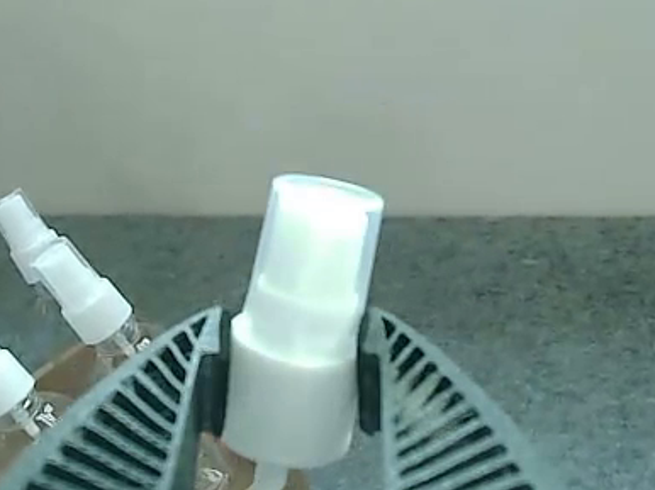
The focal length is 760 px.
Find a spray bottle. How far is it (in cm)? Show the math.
Pixel: (291, 417)
Edges: (230, 377), (355, 393)
Span in pixels = √((355 − 230)² + (393 − 377)²) = 126 px
Physical span ≈ 2.0 cm
Depth = focal length × physical span / span in pixels = 760 × 2.0 / 126 = 12.1 cm
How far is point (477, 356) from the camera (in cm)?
38.9
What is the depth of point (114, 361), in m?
0.314
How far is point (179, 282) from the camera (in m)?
0.497
